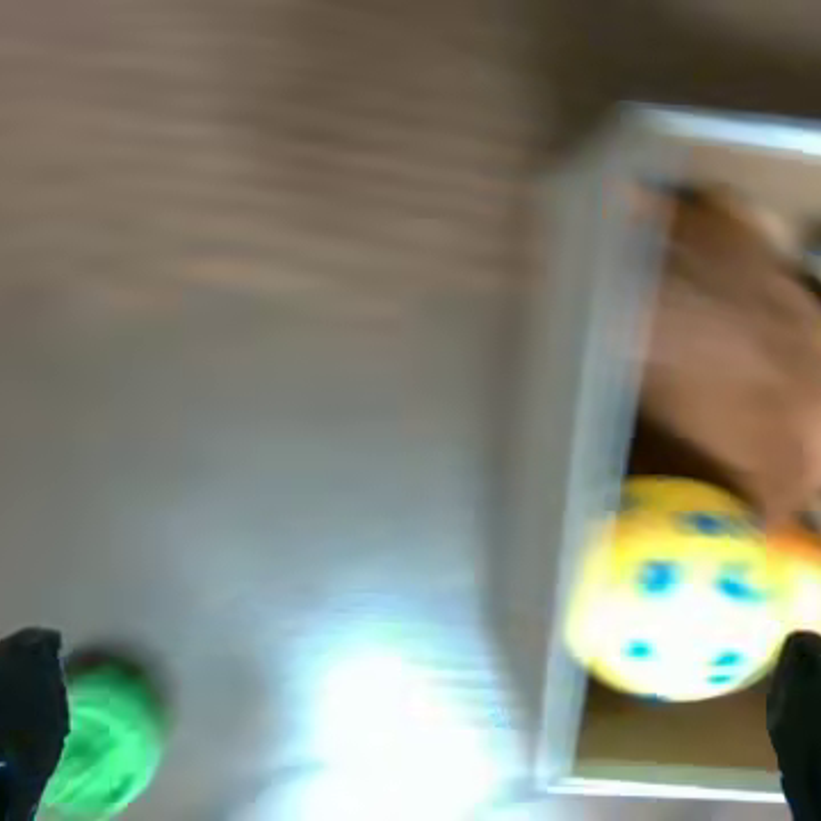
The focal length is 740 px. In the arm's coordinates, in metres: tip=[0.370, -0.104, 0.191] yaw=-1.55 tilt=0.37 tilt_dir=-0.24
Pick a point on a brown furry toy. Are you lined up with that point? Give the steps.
Brown furry toy: at (744, 400)
Spot straight below the gripper: (354, 447)
Error right in the picture ≈ 0.116 m
Error up in the picture ≈ 0.026 m
Picture right, in the arm's axes = (cos(yaw), sin(yaw)) = (cos(-1.55), sin(-1.55)) = (0.021, -1.000)
Picture up, in the arm's axes = (-sin(yaw), cos(yaw)) = (1.000, 0.021)
Move = error right × picture right + error up × picture up = 0.116 × (0.021, -1.000) + 0.026 × (1.000, 0.021) = (0.028, -0.115) m
Goal = tip + move = (0.370, -0.104) + (0.028, -0.115) = (0.398, -0.219) m
Distance to move = √(0.028² + (-0.115)²) = 0.118 m
Lined up (within 0.02 m)? 0.118 ≥ 0.02, so no
